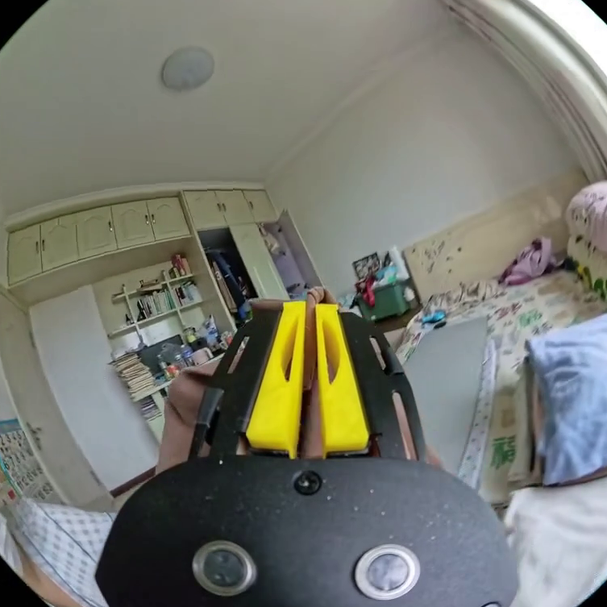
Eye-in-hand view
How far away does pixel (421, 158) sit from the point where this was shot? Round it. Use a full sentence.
The picture puts pixel (421, 158) at a depth of 2.1 m.
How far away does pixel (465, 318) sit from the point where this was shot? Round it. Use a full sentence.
The picture puts pixel (465, 318) at a depth of 1.5 m.
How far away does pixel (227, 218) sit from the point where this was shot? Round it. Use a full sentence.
The picture puts pixel (227, 218) at a depth of 3.1 m.
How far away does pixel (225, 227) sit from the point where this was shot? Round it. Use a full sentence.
The picture puts pixel (225, 227) at a depth of 3.1 m.
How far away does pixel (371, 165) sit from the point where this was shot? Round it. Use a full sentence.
The picture puts pixel (371, 165) at a depth of 2.5 m.
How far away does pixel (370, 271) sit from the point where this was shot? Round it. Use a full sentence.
The picture puts pixel (370, 271) at a depth of 3.0 m.
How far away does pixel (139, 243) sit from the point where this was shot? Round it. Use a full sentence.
From where the picture was taken, pixel (139, 243) is about 2.3 m away.
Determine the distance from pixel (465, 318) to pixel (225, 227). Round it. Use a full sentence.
From pixel (465, 318) to pixel (225, 227) it is 3.1 m.
